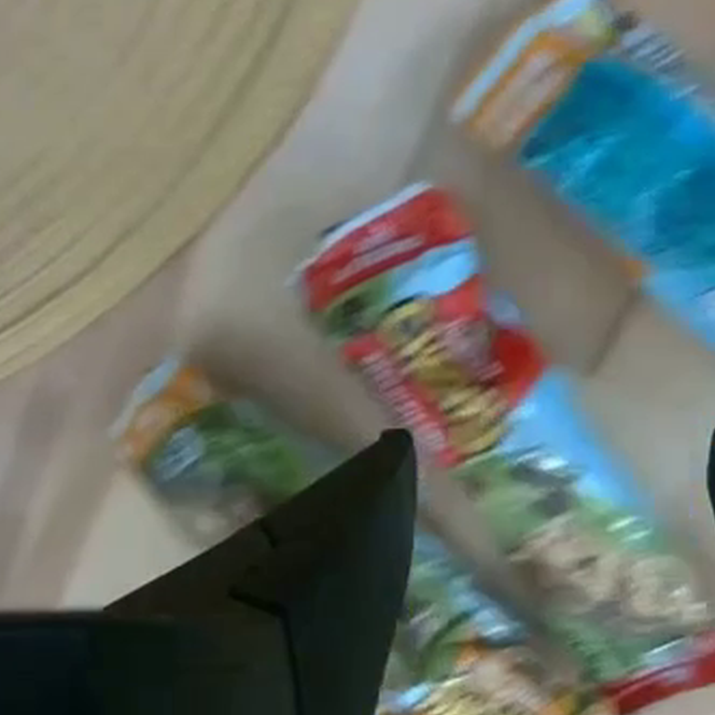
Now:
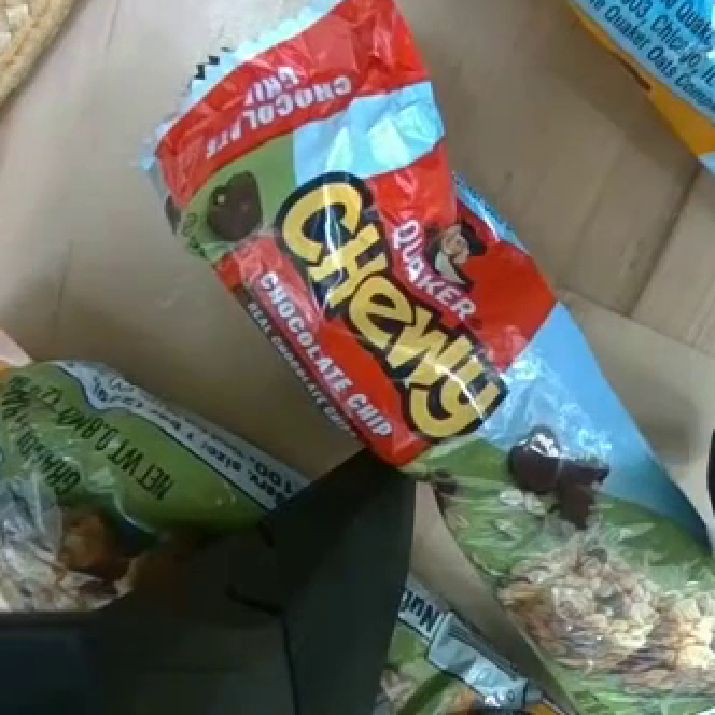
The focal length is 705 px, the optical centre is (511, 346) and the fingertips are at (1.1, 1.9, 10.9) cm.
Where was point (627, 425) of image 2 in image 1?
[598, 443]
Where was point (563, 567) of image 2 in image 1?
[550, 539]
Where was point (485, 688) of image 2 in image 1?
[488, 627]
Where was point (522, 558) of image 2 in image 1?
[522, 533]
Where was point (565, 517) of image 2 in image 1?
[553, 505]
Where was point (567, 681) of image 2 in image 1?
[553, 622]
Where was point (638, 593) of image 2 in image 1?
[602, 559]
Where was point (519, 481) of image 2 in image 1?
[524, 481]
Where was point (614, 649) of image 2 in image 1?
[586, 599]
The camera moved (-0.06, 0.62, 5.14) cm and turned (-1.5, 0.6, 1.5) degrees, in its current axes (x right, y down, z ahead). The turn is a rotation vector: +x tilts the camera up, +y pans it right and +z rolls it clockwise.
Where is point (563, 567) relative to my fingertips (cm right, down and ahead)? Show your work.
Match in image 1: (550, 539)
Lens distortion: small
Corrected for the turn = (550, 539) rotated by (1.5, -0.6, -1.5) degrees = (547, 518)
Parallax in y = 518 − 567 = -49 px
Pixels from centre = 518 − 346 = 172 px
Depth = (focal length × move down − pixels from centre × move ahead) ÷ parallax = (705 × 0.62 − 172 × 5.14) ÷ (-49) = (437.1 − 884.08) ÷ (-49) = -446.98 ÷ (-49) = 9.1 cm
Right of the camera = (x − centre x) × depth ÷ focal length = (563 − 511) × 9.1 ÷ 705 = 0.7 cm
Down from the camera = (y − centre y) × depth ÷ focal length = (567 − 346) × 9.1 ÷ 705 = 2.9 cm
Offset = (right, down, depth) − fingertips = (0.7, 2.9, 9.1) − (1.1, 1.9, 10.9) = (-0.4, 1.0, -1.8) cm
Between the fingers? yes
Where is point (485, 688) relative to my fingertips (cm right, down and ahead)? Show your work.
Match in image 1: (488, 627)
Lens distortion: small
Corrected for the turn = (488, 627) rotated by (1.5, -0.6, -1.5) degrees = (488, 607)
Parallax in y = 607 − 688 = -81 px
Pixels from centre = 607 − 346 = 261 px
Depth = (focal length × move down − pixels from centre × move ahead) ÷ parallax = (705 × 0.62 − 261 × 5.14) ÷ (-81) = (437.1 − 1341.54) ÷ (-81) = -904.44 ÷ (-81) = 11.2 cm
Right of the camera = (x − centre x) × depth ÷ focal length = (485 − 511) × 11.2 ÷ 705 = -0.4 cm
Down from the camera = (y − centre y) × depth ÷ focal length = (688 − 346) × 11.2 ÷ 705 = 5.4 cm
Offset = (right, down, depth) − fingertips = (-0.4, 5.4, 11.2) − (1.1, 1.9, 10.9) = (-1.5, 3.5, 0.3) cm
Between the fingers? no
